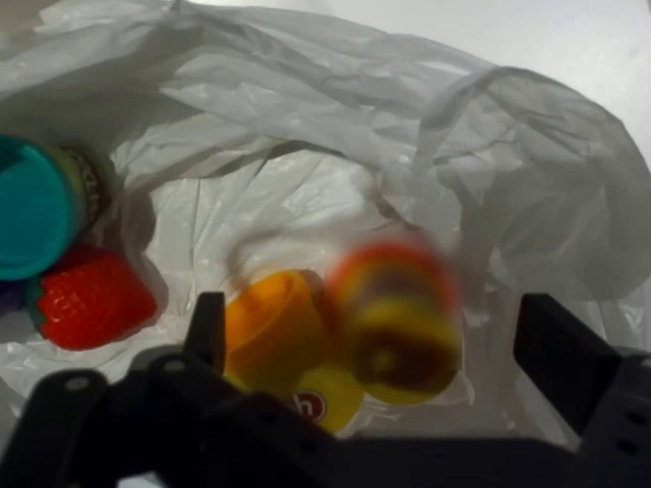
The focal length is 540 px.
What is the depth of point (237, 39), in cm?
17.1
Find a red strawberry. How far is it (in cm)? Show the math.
Location: (101, 303)
Edges: (44, 336), (131, 267)
Apparent size = √((131 − 44)² + (336 − 267)²) = 111 px
Actual size ≈ 4.3 cm
Distance = focal length × actual size ÷ apparent size = 540 × 4.3 ÷ 111 = 20.9 cm
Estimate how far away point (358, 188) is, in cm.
22.4
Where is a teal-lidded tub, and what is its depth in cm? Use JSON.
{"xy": [1, 211], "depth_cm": 19.1}
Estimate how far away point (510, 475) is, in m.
0.087
